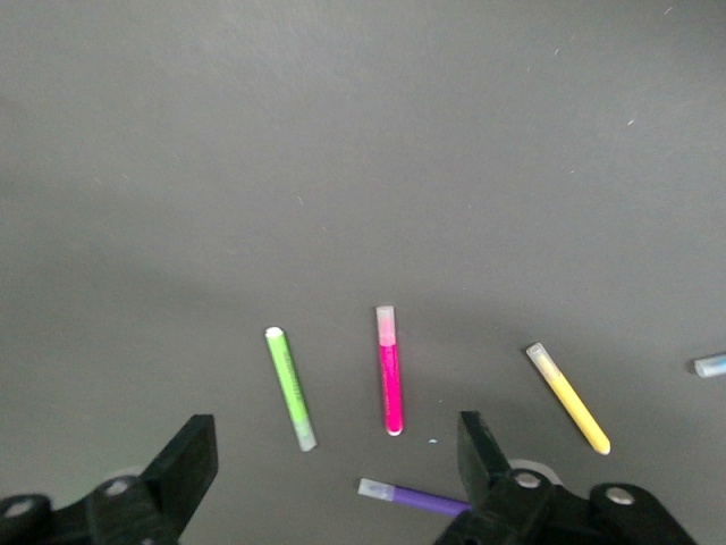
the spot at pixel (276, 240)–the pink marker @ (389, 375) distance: 164 mm
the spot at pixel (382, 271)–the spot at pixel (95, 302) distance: 286 mm
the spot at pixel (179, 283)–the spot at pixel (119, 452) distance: 213 mm
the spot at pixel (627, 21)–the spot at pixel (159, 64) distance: 380 mm
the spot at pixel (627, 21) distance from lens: 337 mm
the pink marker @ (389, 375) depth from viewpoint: 415 mm
